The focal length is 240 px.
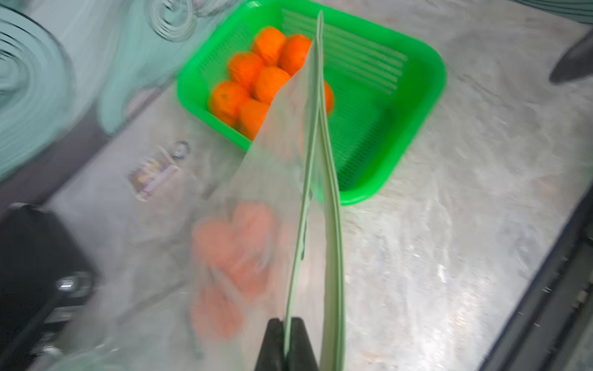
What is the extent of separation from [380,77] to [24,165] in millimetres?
690

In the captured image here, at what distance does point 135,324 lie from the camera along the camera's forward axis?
0.364 m

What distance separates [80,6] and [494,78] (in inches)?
28.20

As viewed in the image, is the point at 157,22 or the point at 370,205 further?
the point at 157,22

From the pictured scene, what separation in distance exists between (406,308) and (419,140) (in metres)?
0.246

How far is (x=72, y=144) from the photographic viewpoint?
48.4 centimetres

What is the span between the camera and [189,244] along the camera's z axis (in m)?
0.400

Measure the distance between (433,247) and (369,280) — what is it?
10.2 centimetres

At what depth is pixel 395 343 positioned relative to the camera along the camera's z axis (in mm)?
321

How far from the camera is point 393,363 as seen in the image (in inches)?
12.37

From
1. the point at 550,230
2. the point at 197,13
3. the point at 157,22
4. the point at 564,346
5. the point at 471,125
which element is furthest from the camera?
the point at 197,13

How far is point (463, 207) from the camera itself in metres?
0.369

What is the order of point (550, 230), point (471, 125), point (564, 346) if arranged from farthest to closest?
point (471, 125)
point (550, 230)
point (564, 346)

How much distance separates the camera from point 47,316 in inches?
13.09

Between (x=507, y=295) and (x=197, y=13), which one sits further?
(x=197, y=13)

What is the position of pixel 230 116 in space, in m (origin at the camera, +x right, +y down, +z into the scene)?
(-0.116, -0.112, 0.416)

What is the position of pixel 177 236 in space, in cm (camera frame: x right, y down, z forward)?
(-20.9, 8.4, 40.8)

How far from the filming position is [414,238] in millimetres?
362

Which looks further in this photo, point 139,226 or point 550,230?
point 139,226

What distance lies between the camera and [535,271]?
332 mm

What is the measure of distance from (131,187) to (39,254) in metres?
0.164

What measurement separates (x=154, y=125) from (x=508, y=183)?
640 mm

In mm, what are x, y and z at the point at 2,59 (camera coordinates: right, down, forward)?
(-461, -185, 354)
